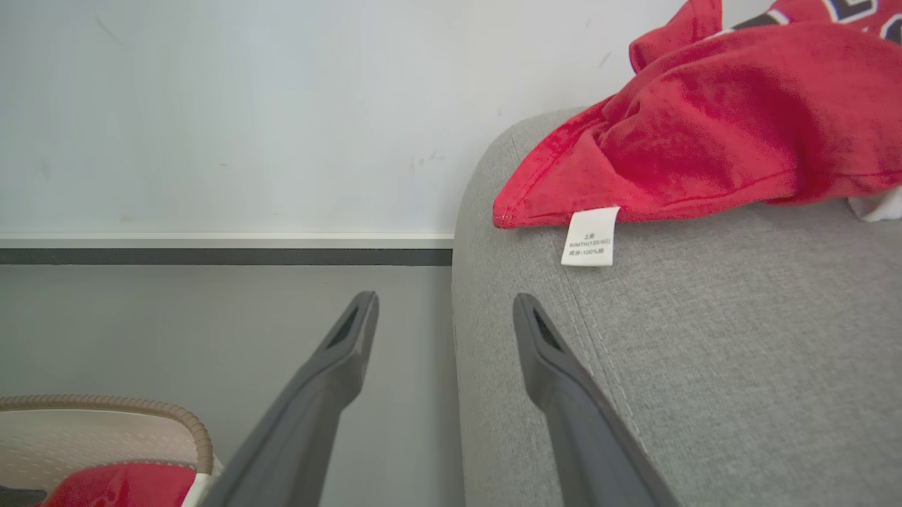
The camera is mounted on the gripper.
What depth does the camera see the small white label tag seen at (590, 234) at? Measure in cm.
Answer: I'd say 17 centimetres.
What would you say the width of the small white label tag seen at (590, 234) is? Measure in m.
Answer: Looks like 0.02 metres.
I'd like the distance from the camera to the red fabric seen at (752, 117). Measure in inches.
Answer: Looks like 6 inches.
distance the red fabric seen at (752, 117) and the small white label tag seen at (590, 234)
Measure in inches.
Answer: Best guess: 3 inches.
